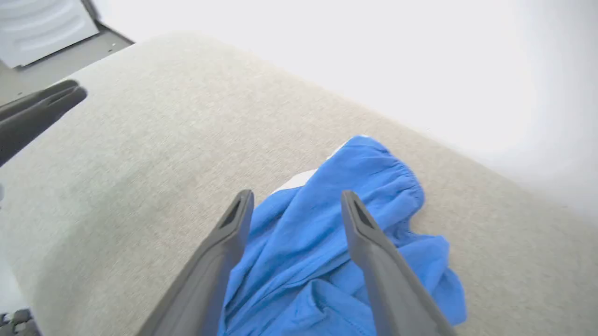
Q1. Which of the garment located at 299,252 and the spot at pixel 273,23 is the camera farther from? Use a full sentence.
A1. Of the pair the garment located at 299,252 and the spot at pixel 273,23, the one farther out is the spot at pixel 273,23.

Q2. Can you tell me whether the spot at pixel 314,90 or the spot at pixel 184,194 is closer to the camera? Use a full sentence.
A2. When the spot at pixel 314,90 and the spot at pixel 184,194 are compared by distance to the camera, the closer is the spot at pixel 184,194.

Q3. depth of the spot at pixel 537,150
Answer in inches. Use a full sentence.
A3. Measured from the camera, the spot at pixel 537,150 is 14.2 inches away.

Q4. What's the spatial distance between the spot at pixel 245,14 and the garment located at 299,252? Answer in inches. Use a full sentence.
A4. The spot at pixel 245,14 and the garment located at 299,252 are 24.4 inches apart.

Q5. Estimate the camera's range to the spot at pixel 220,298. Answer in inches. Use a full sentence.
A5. The camera is separated from the spot at pixel 220,298 by 2.8 inches.

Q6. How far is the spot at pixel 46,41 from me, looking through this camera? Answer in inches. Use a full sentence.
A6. In this image, the depth of the spot at pixel 46,41 is roughly 47.1 inches.

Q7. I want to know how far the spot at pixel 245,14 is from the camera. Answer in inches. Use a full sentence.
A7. From the viewpoint of this photo, the spot at pixel 245,14 is 23.1 inches away.

